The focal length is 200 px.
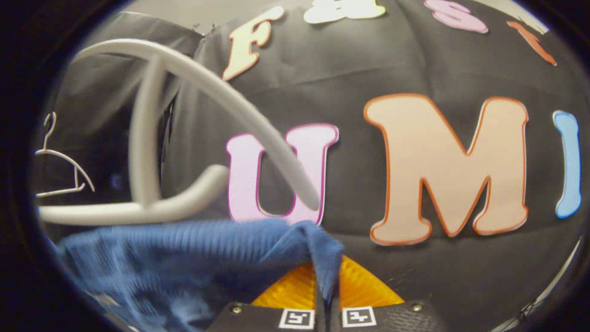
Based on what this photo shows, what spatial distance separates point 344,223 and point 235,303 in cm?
31.6

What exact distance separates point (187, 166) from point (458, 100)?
0.747 meters

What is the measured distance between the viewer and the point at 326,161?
383 mm

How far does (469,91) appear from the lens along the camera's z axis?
22.3cm

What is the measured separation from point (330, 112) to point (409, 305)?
388mm

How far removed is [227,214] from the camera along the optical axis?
18.22 inches

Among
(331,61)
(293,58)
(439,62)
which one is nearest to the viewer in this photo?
(439,62)

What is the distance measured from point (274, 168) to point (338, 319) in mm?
399

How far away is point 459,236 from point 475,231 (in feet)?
0.120

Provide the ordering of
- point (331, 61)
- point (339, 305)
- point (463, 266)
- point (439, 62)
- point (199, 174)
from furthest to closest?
point (199, 174) > point (331, 61) > point (439, 62) > point (463, 266) > point (339, 305)

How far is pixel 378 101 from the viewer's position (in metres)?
0.314

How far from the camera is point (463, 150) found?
0.773 feet

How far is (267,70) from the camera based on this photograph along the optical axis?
1.600 feet

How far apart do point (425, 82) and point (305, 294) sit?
16.12 inches

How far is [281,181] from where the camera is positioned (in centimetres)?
42.5

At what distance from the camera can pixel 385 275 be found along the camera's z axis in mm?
286

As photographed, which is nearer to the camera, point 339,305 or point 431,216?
point 339,305

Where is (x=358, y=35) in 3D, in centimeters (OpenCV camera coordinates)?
(13.4, -36.7, 34.7)

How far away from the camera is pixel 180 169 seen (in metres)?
0.578

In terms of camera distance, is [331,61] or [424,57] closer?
[424,57]

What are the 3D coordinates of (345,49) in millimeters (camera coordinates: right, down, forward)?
(105, -316, 365)

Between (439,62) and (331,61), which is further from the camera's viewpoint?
(331,61)

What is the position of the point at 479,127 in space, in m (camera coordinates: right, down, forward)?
(0.321, -0.088, 0.215)
